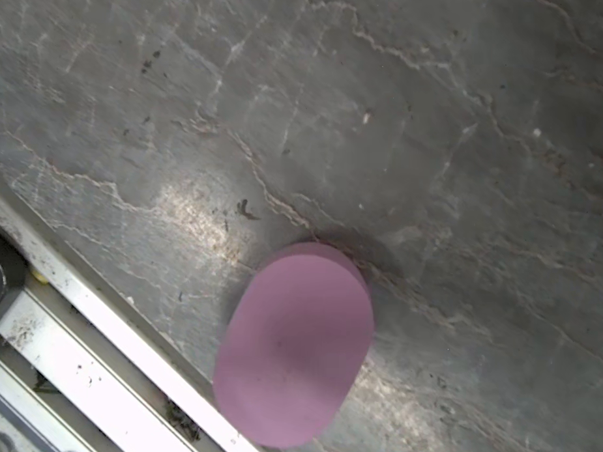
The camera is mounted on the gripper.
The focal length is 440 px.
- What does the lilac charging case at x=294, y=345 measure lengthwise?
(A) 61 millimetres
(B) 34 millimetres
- (A) 61 millimetres
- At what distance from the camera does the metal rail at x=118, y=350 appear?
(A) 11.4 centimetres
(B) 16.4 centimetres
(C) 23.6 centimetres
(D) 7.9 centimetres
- (B) 16.4 centimetres
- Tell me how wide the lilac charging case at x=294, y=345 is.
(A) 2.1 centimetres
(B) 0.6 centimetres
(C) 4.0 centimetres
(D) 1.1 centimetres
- (C) 4.0 centimetres
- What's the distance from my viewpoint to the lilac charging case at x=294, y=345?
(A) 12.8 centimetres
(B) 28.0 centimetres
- (A) 12.8 centimetres
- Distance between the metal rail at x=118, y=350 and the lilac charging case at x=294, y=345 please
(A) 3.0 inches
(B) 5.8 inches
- (A) 3.0 inches
